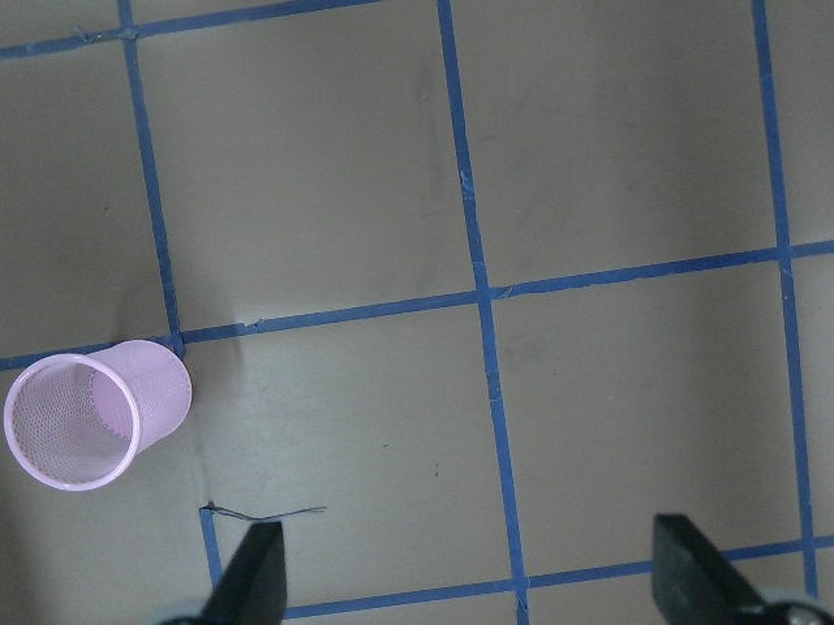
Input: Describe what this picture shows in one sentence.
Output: A pink mesh cup lies on its side on a grayish-brown surface marked with a grid of blue lines, with dark gripper fingers visible at the bottom edge.
Input: How much reach is still needed along the approach axis to get level with the cup seen at (95, 412)? Report lengths in millimeters.
Output: 288
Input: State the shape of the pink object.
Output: Roughly cylindrical, with a round opening
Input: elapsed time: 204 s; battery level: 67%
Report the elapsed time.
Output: The elapsed time is 204 s.
